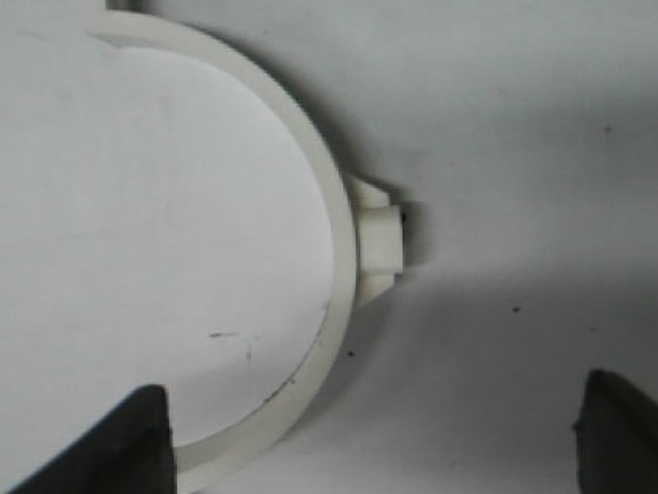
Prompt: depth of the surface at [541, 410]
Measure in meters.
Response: Estimated at 0.216 m.

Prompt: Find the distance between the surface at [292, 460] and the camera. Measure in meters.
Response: 0.220 m.

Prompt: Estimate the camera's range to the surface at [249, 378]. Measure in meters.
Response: Depth: 0.219 m.

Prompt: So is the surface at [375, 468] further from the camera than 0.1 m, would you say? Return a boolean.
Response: True

